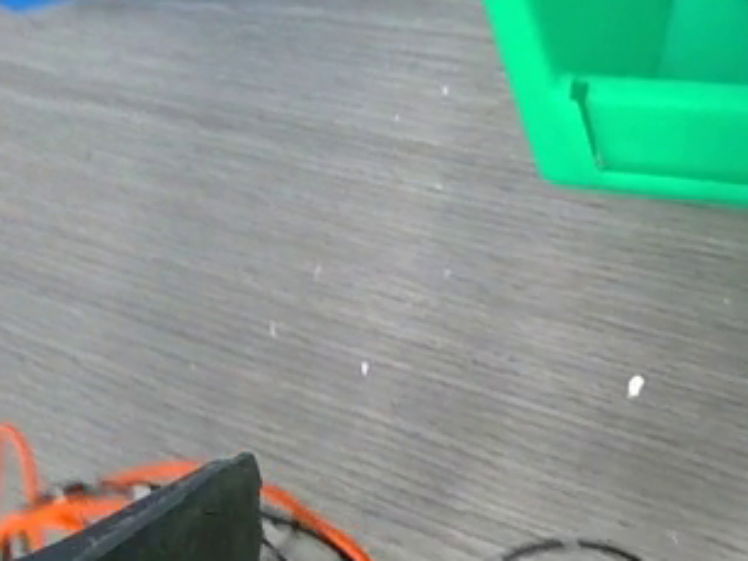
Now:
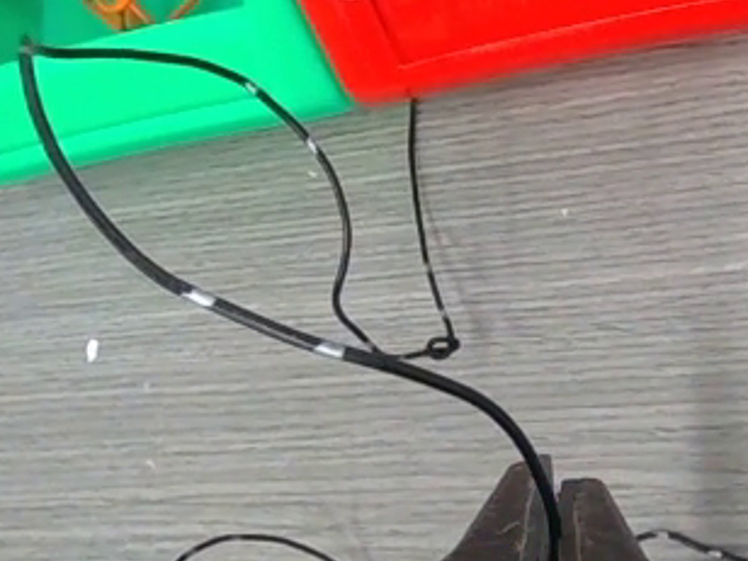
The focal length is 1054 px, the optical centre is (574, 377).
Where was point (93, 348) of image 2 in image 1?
[637, 385]
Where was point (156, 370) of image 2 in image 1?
[708, 437]
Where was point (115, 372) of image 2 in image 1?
[656, 422]
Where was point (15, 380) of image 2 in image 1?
[533, 384]
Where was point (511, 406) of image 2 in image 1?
out of view
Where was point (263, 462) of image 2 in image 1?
out of view
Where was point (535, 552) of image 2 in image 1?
on the gripper
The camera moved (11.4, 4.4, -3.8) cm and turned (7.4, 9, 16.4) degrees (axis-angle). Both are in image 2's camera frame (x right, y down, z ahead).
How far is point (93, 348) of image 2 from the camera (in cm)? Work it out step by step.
In image 1: (637, 385)
Lens distortion: small
Without the rotation = (637, 385) rotated by (-7.4, -9, -16.4) degrees = (492, 526)
Shift in x = 492 - 93 = 399 px
Pixels from centre = 492 - 574 = -82 px
Depth = (focal length * move right - pixels from centre * move ahead) / shift = (1054 * 11.4 - (-82) * (-3.8)) / 399 = (12015.6 - 311.6) / 399 = 11704 / 399 = 29.3 cm
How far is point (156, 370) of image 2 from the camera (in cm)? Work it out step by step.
In image 1: (708, 437)
Lens distortion: small
Without the rotation = (708, 437) rotated by (-7.4, -9, -16.4) degrees = (575, 555)
Shift in x = 575 - 156 = 419 px
Pixels from centre = 575 - 574 = 1 px
Depth = (focal length * move right - pixels from centre * move ahead) / shift = (1054 * 11.4 - 1 * (-3.8)) / 419 = (12015.6 - (-3.8)) / 419 = 12019.4 / 419 = 28.7 cm
